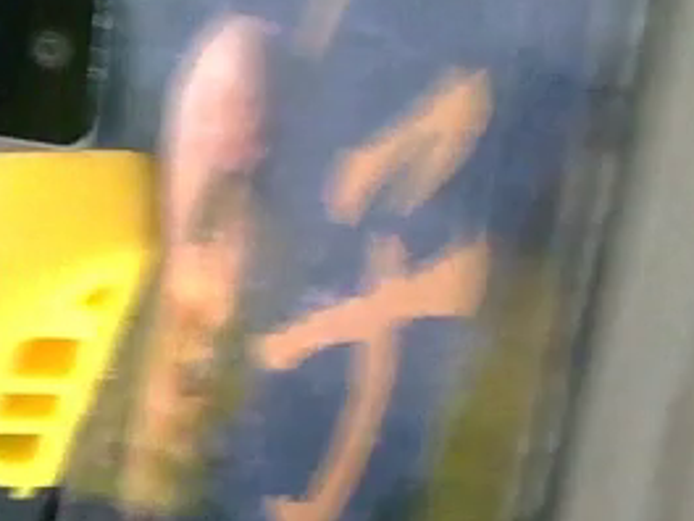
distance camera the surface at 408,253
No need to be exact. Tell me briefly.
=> Somewhere near 3 inches.
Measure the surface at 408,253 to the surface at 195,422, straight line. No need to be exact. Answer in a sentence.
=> The distance is about 2 inches.
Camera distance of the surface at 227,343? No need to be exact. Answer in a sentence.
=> The depth is 4 inches.
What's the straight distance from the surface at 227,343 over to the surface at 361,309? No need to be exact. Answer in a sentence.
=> That's roughly 1 inch.
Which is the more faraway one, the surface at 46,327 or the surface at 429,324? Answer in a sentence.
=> The surface at 46,327 is deeper.
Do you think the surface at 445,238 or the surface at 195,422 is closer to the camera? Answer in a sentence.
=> The surface at 445,238 is nearer.
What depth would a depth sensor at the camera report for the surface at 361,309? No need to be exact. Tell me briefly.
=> Depth: 3 inches.
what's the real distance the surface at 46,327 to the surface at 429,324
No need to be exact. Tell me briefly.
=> About 3 inches apart.
